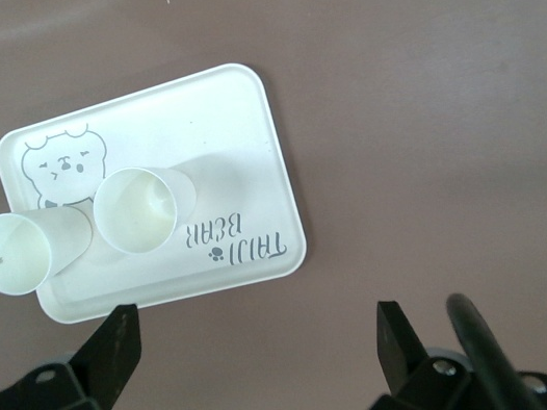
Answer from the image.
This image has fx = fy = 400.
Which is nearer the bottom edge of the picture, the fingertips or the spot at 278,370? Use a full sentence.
The spot at 278,370 is nearer the bottom of the picture than the fingertips.
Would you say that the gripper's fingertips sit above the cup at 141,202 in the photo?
No.
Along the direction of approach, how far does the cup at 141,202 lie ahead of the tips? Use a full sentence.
The axial distance from the jaws to the cup at 141,202 is 23.9 cm.
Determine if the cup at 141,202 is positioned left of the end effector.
Yes
